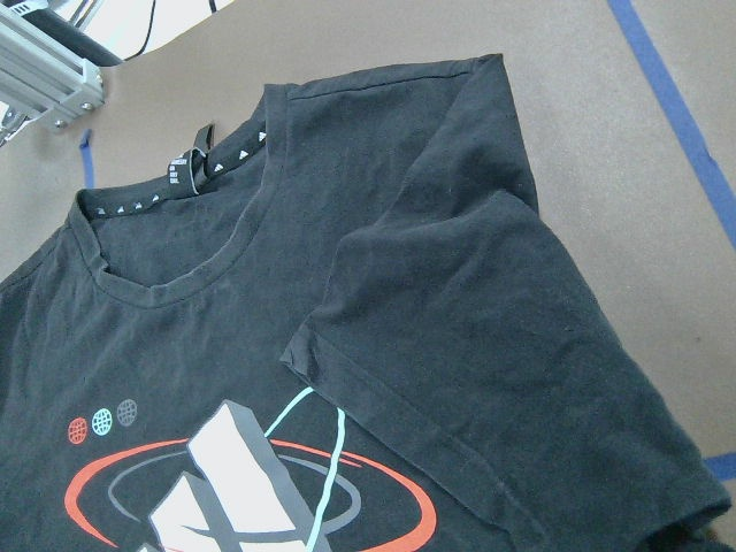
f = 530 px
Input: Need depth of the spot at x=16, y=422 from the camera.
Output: 0.394m
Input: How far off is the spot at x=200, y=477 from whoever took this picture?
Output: 0.318m
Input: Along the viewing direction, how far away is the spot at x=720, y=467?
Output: 0.219m
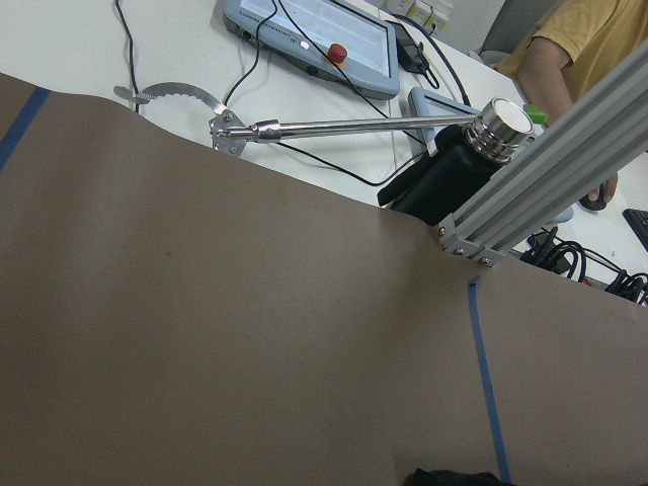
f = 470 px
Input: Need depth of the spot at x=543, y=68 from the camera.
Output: 1.071m
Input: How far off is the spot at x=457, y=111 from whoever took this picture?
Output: 0.828m
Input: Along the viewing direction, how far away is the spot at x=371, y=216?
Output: 0.450m
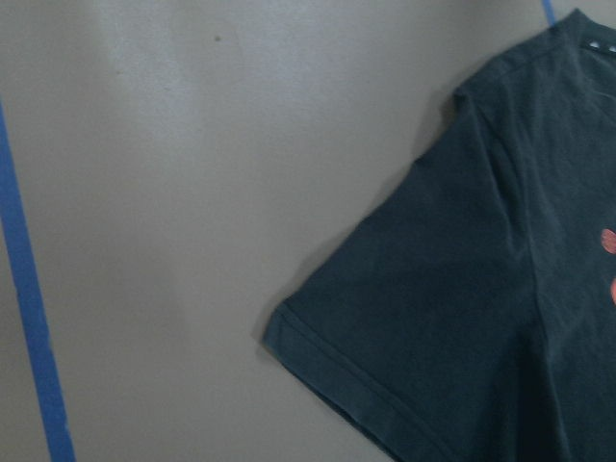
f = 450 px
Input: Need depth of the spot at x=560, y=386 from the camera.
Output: 0.302m
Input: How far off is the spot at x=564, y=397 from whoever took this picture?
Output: 0.302m
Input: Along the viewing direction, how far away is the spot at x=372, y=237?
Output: 0.275m
